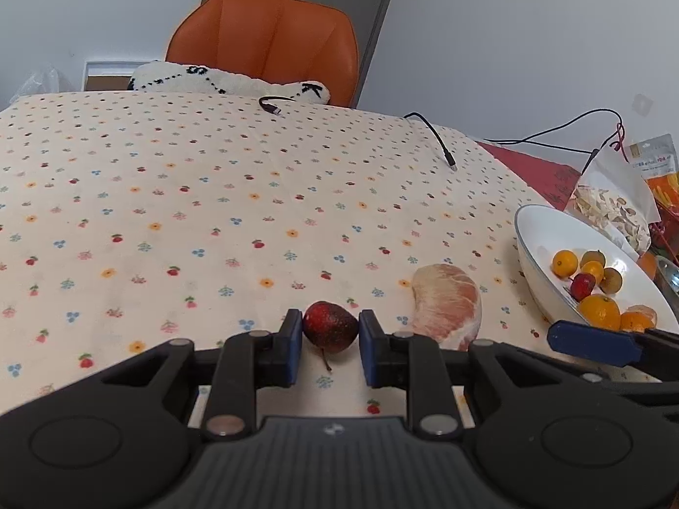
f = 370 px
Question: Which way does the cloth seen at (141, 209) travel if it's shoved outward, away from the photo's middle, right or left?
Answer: Left.

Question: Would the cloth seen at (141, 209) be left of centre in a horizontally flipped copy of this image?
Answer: No.

